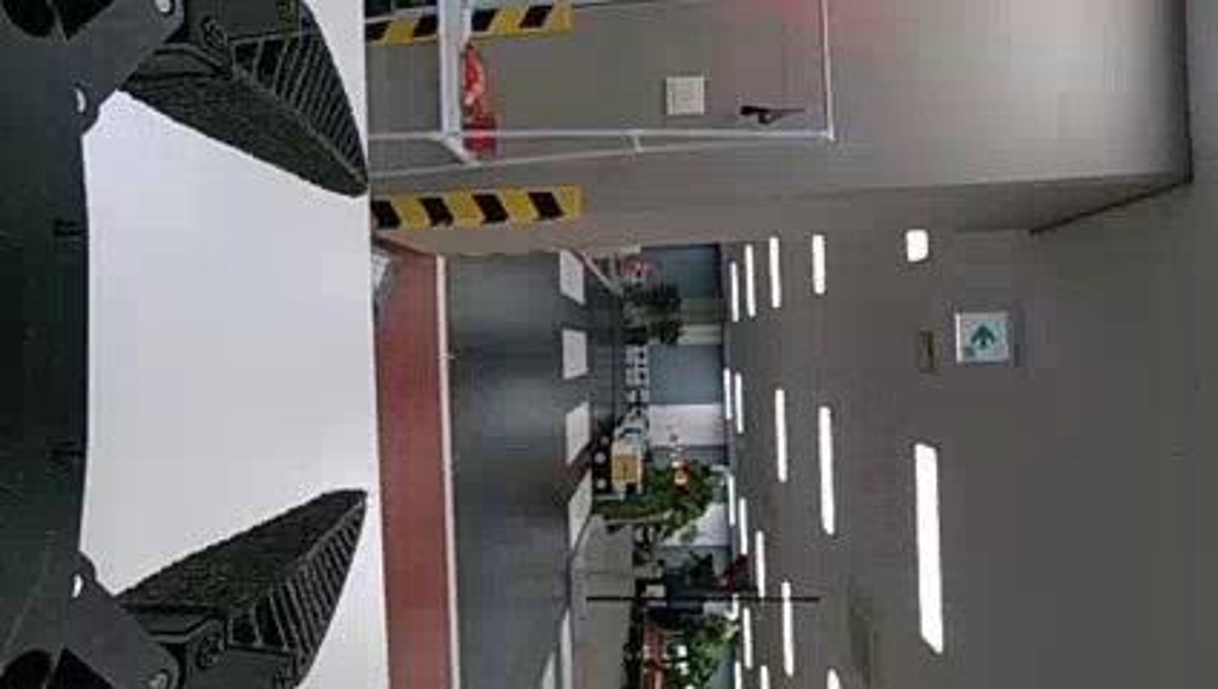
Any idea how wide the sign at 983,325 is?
0.23m
